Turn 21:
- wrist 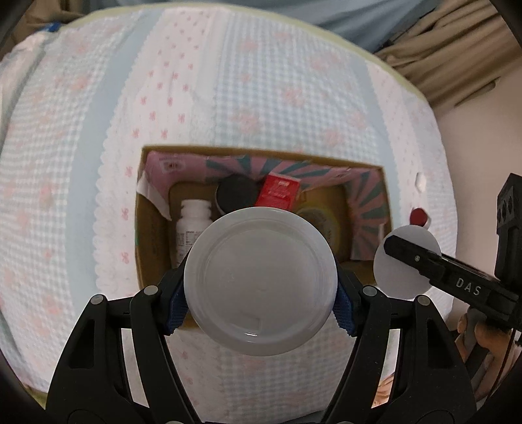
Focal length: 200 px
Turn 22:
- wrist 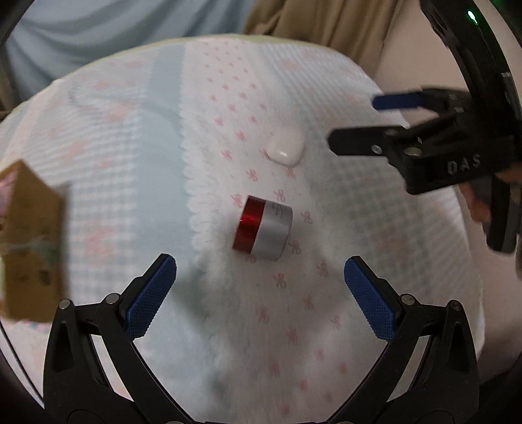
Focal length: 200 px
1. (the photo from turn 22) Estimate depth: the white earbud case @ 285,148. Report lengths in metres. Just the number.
0.246
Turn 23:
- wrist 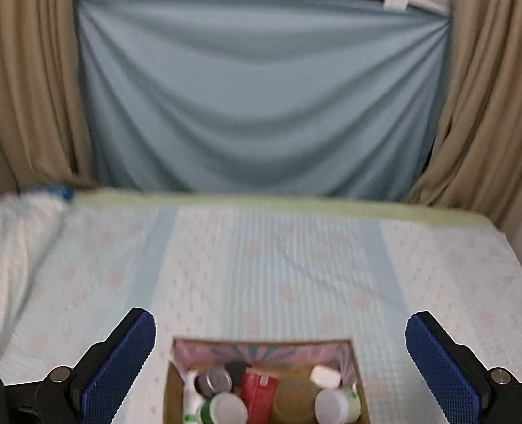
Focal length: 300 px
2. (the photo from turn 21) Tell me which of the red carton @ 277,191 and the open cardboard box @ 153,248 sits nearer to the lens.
open cardboard box
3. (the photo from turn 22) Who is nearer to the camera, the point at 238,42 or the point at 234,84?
point at 234,84
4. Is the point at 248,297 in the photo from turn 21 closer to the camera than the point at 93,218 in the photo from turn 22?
Yes.
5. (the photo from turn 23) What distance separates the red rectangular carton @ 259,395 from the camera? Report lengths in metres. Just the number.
0.397
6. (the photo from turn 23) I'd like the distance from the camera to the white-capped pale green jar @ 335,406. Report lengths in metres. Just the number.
0.349
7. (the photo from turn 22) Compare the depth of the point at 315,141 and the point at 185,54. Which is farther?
point at 185,54
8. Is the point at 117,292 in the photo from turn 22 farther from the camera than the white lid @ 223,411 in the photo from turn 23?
No.
